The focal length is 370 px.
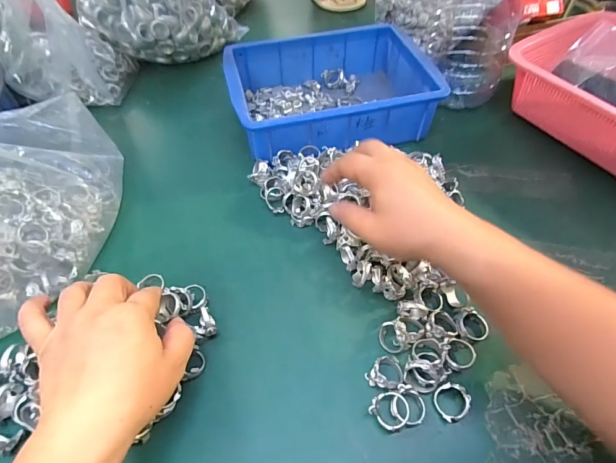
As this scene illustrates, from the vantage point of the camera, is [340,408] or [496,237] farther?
[340,408]

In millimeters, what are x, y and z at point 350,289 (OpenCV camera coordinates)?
(40, 55, 349)

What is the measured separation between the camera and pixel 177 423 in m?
0.280

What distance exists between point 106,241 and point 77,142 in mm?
126

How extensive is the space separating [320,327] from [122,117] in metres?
0.409

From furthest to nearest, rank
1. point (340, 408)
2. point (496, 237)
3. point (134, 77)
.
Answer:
1. point (134, 77)
2. point (340, 408)
3. point (496, 237)

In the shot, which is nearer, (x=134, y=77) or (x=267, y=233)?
(x=267, y=233)

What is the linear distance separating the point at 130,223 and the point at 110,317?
18.3cm

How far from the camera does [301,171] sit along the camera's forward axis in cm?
39.1

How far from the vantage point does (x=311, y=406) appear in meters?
0.287

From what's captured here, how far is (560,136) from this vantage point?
452 millimetres

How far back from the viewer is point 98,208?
38.8cm

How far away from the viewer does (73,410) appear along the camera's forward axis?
207 mm

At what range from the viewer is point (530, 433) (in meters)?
0.276

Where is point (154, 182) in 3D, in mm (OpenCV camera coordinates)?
(-180, -57, 436)

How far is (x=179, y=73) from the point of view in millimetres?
573

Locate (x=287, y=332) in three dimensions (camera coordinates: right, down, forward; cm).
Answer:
(-1.8, 8.8, 32.4)

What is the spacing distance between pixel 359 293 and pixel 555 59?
422 millimetres

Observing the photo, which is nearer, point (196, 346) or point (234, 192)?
point (196, 346)

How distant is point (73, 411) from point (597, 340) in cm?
29.9

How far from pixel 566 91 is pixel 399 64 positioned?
0.199 metres

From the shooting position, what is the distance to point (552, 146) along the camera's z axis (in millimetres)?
461

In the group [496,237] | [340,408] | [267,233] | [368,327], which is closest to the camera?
[496,237]
